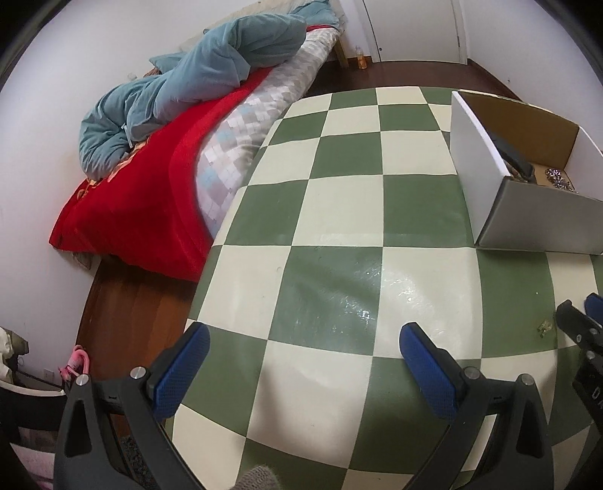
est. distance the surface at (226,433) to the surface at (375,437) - 110 millimeters
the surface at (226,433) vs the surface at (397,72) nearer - the surface at (226,433)
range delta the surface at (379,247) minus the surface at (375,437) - 65 millimeters
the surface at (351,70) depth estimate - 1514 millimeters
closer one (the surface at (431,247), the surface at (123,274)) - the surface at (431,247)
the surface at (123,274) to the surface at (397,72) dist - 2423 millimeters
